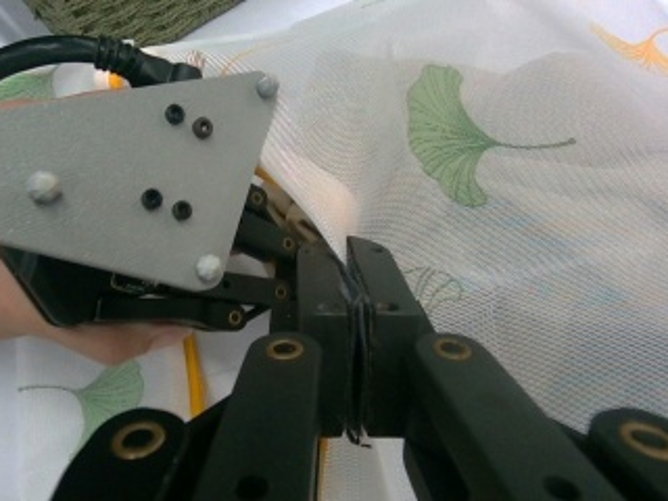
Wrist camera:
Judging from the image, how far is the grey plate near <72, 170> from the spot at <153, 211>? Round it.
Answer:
Estimated: 2cm.
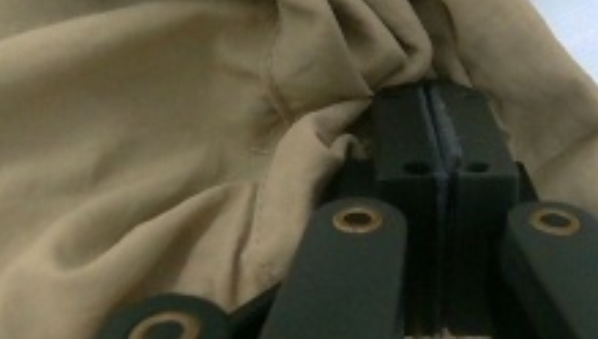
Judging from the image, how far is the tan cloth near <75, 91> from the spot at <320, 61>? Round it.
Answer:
Estimated: 5cm.
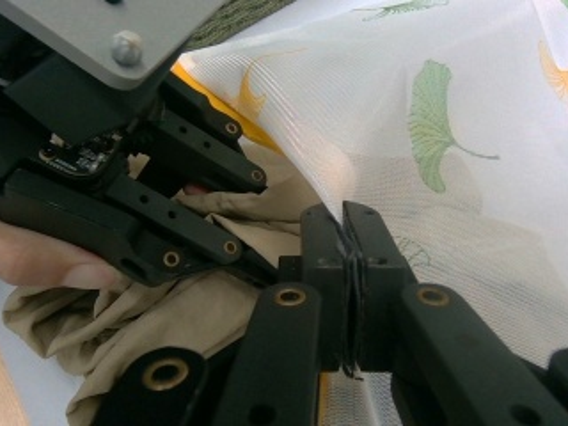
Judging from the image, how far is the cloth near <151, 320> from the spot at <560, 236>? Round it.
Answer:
Estimated: 24cm.
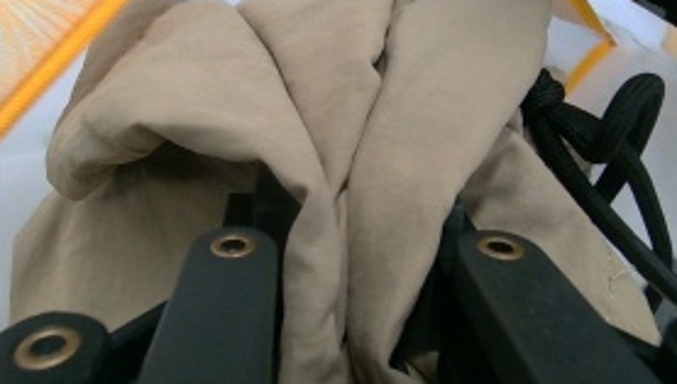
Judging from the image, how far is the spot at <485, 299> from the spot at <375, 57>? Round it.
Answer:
Estimated: 5cm.
